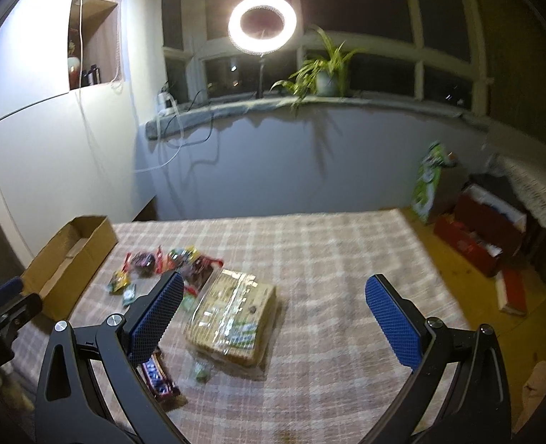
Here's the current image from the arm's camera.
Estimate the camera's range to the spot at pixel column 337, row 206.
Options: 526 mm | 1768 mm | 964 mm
964 mm
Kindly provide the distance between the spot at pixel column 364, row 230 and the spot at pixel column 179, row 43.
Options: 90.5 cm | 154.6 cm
154.6 cm
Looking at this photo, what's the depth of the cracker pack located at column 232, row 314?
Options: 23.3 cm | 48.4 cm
23.3 cm
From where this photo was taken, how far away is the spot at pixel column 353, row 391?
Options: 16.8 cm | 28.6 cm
16.8 cm
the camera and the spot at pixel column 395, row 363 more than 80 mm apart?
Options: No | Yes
Yes
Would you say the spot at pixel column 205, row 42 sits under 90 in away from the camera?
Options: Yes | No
Yes
